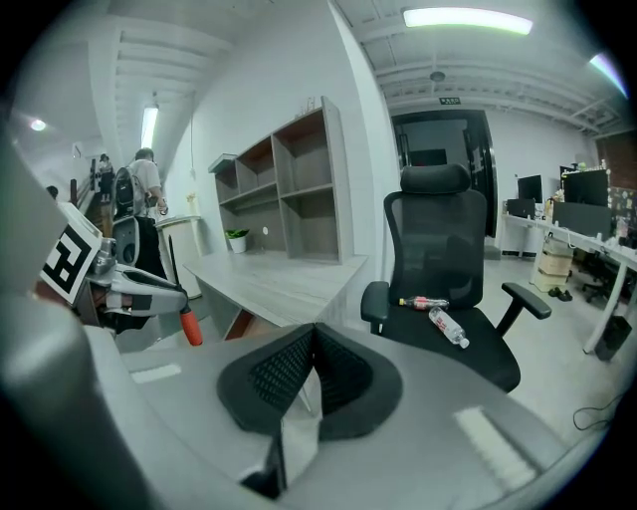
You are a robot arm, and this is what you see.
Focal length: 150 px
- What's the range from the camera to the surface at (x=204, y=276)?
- 52.9 centimeters.
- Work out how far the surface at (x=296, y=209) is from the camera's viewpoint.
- 69.3 centimeters.
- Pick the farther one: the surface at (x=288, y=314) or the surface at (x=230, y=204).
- The surface at (x=230, y=204).
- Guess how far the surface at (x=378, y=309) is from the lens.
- 38.9 centimeters.
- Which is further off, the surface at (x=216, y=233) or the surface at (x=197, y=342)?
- The surface at (x=216, y=233).
